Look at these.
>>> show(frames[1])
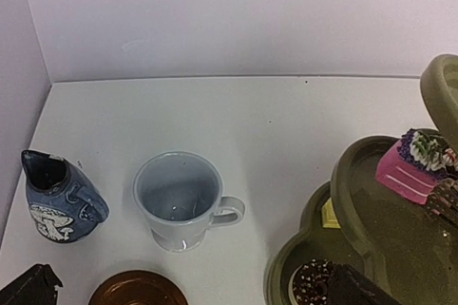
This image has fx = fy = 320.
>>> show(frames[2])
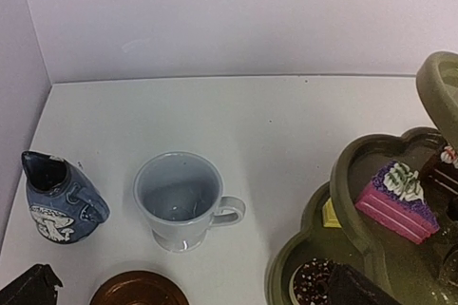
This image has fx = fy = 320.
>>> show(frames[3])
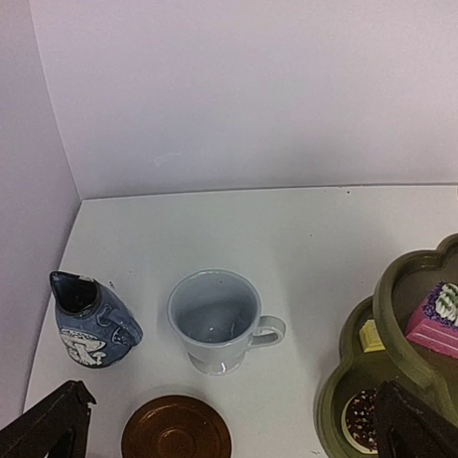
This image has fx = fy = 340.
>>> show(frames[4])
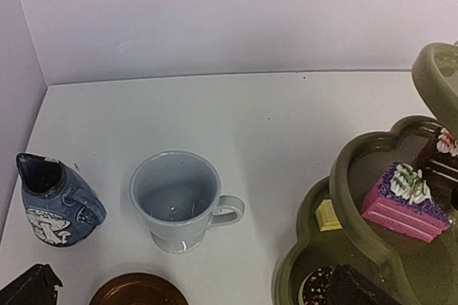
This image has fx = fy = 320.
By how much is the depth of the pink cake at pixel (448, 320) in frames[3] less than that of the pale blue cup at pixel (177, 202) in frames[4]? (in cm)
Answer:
15.8 centimeters.
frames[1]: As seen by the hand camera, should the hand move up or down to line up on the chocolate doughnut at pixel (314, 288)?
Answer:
Down.
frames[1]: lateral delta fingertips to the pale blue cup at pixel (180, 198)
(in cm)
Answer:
Left: 1.7 centimeters.
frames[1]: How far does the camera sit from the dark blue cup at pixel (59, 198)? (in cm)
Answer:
31.8 centimeters.
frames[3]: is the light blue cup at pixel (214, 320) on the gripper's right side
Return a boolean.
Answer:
False
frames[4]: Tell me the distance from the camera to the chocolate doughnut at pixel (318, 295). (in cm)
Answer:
27.7 centimeters.
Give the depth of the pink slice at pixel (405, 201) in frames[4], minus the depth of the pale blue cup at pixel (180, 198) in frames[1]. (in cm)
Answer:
-16.3 centimeters.
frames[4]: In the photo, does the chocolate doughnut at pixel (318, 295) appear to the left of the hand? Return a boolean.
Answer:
False
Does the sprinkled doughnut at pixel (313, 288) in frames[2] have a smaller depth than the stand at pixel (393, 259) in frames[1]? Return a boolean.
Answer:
False
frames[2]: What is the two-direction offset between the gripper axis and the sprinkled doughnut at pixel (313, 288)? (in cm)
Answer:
Right: 12.2 centimeters; down: 19.2 centimeters.
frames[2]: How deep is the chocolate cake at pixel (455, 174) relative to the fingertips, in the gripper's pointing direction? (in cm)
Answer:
12.6 centimeters.
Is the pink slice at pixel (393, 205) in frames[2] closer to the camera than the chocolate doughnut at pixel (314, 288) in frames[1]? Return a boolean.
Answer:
True
